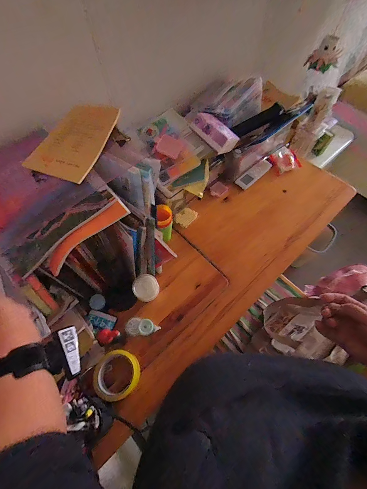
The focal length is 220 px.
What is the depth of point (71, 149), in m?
0.441
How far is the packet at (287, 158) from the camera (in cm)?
84.7
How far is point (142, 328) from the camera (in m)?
0.565
